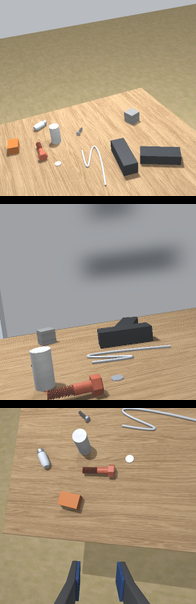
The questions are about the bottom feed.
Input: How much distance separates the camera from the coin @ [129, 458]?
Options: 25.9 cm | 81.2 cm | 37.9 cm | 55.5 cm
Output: 37.9 cm
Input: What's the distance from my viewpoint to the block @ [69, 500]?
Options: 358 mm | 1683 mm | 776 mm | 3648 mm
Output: 358 mm
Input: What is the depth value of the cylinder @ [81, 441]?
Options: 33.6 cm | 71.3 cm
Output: 33.6 cm
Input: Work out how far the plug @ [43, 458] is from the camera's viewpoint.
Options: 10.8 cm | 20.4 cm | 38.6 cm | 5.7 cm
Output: 38.6 cm
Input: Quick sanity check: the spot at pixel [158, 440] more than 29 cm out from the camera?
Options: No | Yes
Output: Yes
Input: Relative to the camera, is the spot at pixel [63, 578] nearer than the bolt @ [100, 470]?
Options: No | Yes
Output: No
